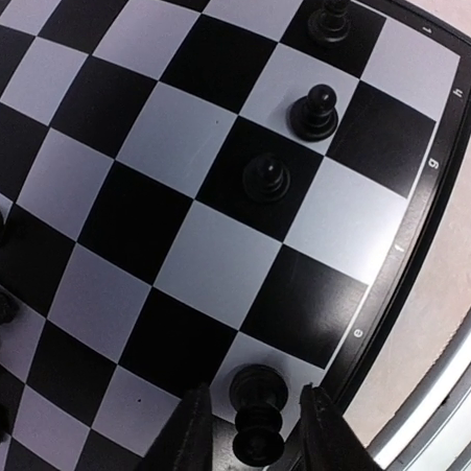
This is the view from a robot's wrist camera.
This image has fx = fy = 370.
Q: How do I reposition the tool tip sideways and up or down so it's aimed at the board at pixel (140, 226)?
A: 37 mm left and 34 mm up
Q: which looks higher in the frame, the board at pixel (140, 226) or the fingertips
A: the board at pixel (140, 226)
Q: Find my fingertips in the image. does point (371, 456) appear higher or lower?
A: lower
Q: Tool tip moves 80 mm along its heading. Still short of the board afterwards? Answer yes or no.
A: no
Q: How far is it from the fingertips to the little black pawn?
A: 9 mm
